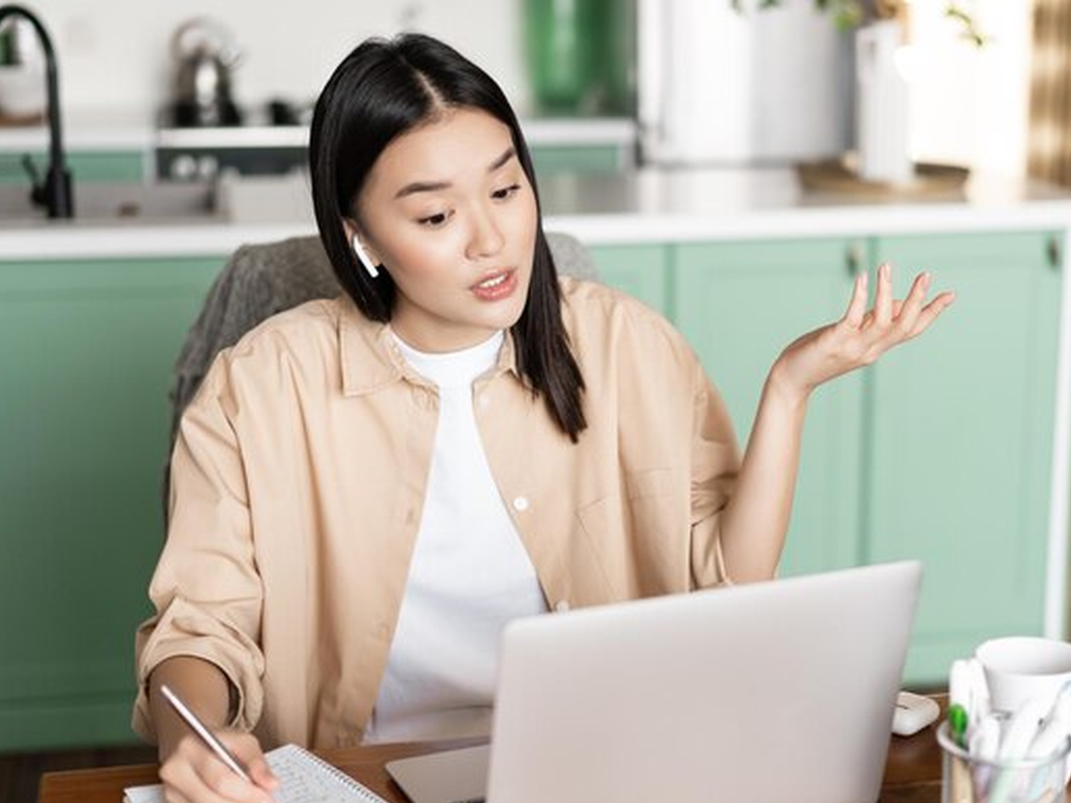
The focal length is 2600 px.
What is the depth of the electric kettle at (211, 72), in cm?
704.6
